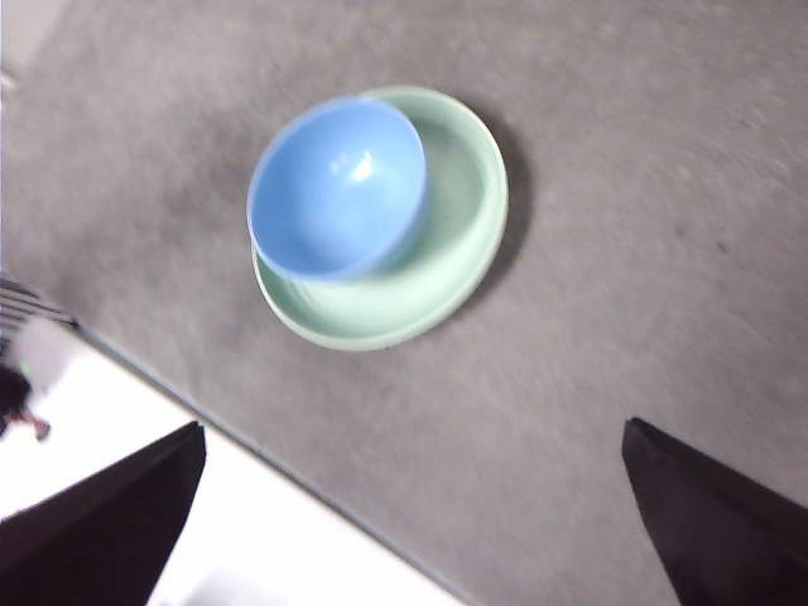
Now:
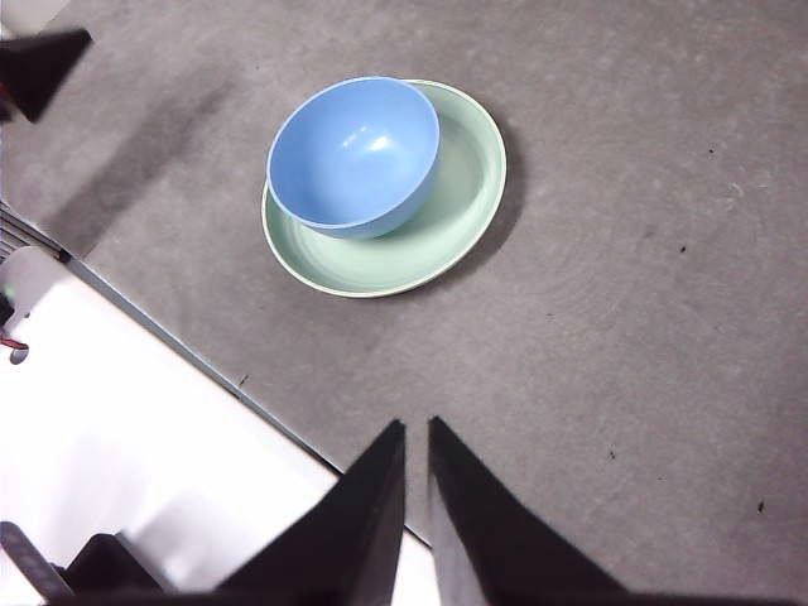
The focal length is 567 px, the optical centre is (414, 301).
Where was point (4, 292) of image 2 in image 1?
[20, 369]
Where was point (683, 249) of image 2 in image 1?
[722, 246]
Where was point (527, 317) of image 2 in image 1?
[550, 345]
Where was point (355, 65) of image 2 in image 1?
[332, 75]
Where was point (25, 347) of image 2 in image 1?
[48, 426]
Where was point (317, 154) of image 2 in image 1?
[302, 188]
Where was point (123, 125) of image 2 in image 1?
[108, 176]
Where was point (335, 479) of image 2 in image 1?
[368, 537]
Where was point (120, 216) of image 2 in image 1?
[119, 276]
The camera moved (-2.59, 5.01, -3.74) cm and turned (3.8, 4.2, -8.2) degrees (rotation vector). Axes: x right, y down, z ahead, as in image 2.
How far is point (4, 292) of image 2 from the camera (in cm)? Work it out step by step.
In image 1: (20, 369)
Lens distortion: small
Without the rotation = (20, 369) rotated by (-3.8, -4.2, 8.2) degrees = (-57, 348)
Disparity in x = -57 - 4 = -61 px
Pixels from centre = -57 - 414 = -471 px
Depth = (focal length · move right - pixels from centre · move ahead) / disparity = (567 · (-2.59) - (-471) · (-3.74)) / (-61) = (-1468.53 - 1761.54) / (-61) = -3230.07 / (-61) = 53.0 cm
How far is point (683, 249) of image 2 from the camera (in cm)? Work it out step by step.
In image 1: (722, 246)
Lens distortion: small
Without the rotation = (722, 246) rotated by (-3.8, -4.2, 8.2) degrees = (672, 325)
Disparity in y = 325 - 249 = 76 px
Pixels from centre = 325 - 301 = 24 px
Depth = (focal length · move down - pixels from centre · move ahead) / disparity = (567 · 5.01 - 24 · (-3.74)) / 76 = (2840.67 - (-89.76)) / 76 = 2930.43 / 76 = 38.6 cm
